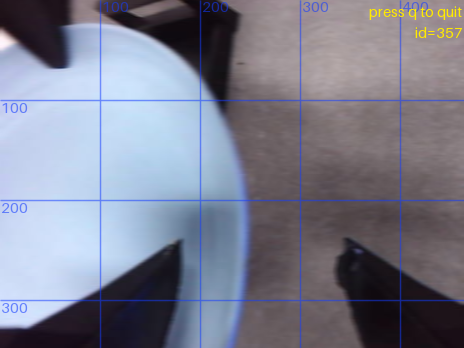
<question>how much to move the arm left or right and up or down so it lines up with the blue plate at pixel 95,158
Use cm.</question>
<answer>7.7 to the left, then 1.6 up</answer>
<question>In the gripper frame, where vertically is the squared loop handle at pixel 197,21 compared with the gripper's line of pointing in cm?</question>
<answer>7.9 up</answer>
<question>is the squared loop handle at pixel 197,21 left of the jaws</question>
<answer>yes</answer>
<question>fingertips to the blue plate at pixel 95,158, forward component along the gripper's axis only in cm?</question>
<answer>5.7</answer>
